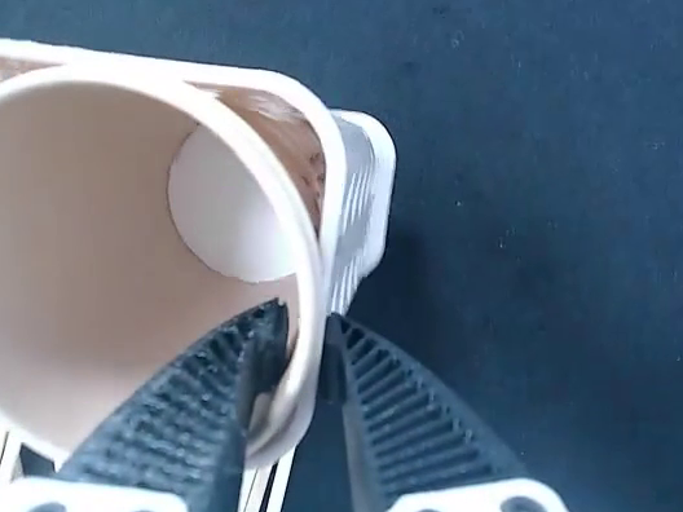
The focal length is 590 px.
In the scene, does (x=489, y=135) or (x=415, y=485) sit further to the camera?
(x=489, y=135)

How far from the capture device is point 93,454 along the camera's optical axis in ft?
0.279

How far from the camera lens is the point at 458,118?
1.003ft

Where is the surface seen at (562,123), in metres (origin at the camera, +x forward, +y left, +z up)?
(0.303, -0.114, 0.069)

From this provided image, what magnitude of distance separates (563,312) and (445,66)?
0.467ft

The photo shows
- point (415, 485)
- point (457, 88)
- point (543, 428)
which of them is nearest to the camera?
point (415, 485)

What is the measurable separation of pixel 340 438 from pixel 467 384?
61 millimetres

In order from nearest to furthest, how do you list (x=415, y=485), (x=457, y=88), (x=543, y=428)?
(x=415, y=485)
(x=543, y=428)
(x=457, y=88)

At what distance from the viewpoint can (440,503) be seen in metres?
0.079

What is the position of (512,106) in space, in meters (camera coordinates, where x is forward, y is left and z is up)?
(0.307, -0.090, 0.078)

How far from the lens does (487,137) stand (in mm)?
302

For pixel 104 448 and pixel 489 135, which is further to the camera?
pixel 489 135

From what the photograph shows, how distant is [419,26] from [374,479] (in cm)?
28.8

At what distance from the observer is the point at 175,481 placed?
3.27 inches

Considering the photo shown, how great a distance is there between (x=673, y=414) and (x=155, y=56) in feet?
1.021

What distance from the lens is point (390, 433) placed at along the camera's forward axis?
9.5cm

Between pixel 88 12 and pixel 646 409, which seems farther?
pixel 88 12

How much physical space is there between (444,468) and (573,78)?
277mm

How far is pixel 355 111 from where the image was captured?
0.307 m

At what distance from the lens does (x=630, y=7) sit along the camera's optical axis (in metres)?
0.323

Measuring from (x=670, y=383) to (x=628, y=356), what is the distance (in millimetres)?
20

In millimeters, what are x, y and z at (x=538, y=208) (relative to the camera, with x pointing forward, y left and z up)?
(290, -97, 23)

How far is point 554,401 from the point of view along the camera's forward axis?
0.863 feet
